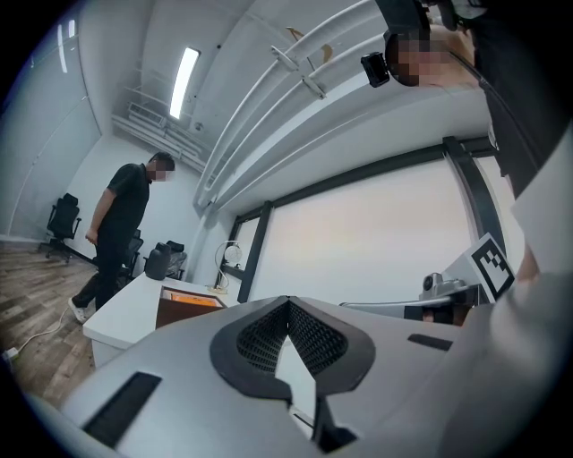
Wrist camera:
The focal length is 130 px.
**What's the length of the vector from the holder located at (185,306) to point (230,231) (cm)? Just the number.**
201.9

**Of point (281,242) and the holder located at (185,306), is the latter farther from the camera? (Y/N)**
N

**how far away is point (264,213) from the camera in this shot
Use cm. Just the number.**
153.9

**what depth is point (226,164) at
Use cm. Just the number.**
138.7

**Which is more close to camera, point (230,231) or point (350,148)?**
point (350,148)

**Which of point (316,215) or point (330,318) is the shorter distance from the camera?**
point (330,318)

**Give an estimate of the distance between point (330,318) and point (350,148). Use cm. Just the number.**
96.3

**Distance from point (281,242) to point (264,213) (cm)? Just the number.**
45.9

